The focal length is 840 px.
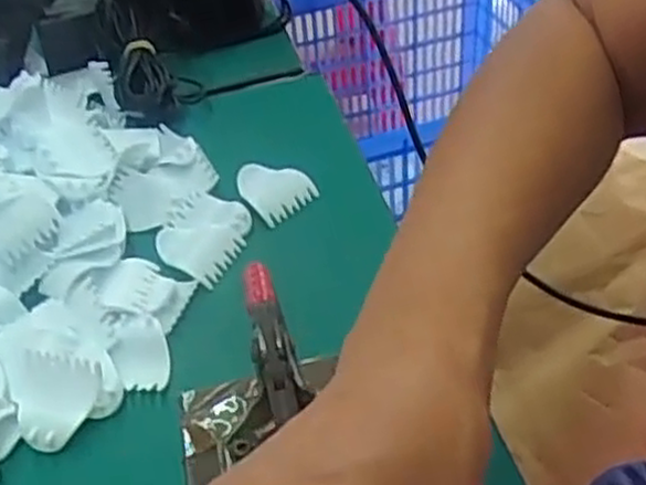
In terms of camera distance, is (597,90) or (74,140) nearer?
(597,90)

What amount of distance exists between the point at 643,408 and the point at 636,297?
0.10 m

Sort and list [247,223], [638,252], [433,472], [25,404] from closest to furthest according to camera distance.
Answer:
[433,472] < [25,404] < [247,223] < [638,252]

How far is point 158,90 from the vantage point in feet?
1.80

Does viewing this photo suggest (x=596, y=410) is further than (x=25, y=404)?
Yes

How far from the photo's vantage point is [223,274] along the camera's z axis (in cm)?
46.7

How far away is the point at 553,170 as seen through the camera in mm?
329

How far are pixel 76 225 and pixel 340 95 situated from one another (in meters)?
1.17

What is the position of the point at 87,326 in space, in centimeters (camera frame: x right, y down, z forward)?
(-12.0, 4.3, 42.5)

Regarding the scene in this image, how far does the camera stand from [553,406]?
0.74 meters

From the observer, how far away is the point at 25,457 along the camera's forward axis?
0.39 m

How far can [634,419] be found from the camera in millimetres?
748

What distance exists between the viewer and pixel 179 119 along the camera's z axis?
56.7 centimetres

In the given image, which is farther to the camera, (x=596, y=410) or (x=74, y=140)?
(x=596, y=410)

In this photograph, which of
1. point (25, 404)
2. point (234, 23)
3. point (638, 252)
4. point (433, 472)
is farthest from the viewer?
point (638, 252)

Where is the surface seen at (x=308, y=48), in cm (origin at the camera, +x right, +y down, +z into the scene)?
(-2.6, -34.0, 148.4)

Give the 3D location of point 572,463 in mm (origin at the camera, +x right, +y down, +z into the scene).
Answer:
(223, 198, 761)

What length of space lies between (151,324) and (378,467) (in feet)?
0.77

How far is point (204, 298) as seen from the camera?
1.486ft

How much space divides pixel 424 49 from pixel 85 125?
1.10 metres

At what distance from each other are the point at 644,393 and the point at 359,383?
1.834ft

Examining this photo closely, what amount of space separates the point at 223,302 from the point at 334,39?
1.12m

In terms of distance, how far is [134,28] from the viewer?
60.3cm
